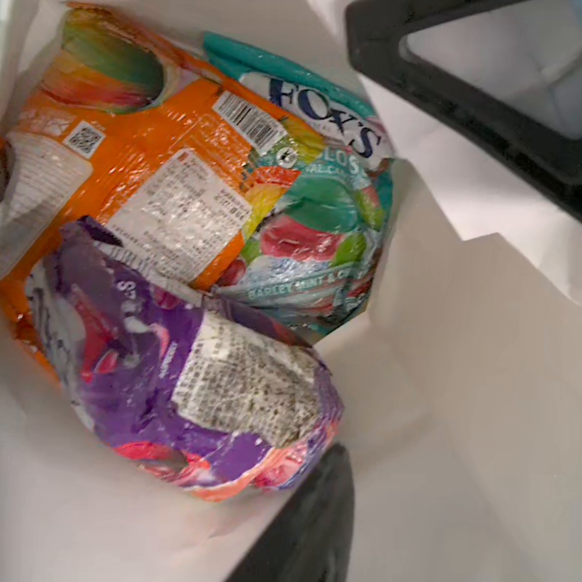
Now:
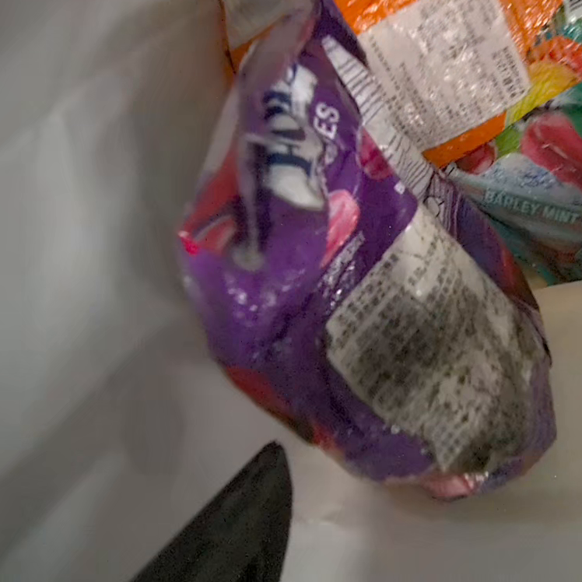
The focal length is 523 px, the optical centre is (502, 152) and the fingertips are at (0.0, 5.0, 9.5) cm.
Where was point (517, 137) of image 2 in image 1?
[257, 245]
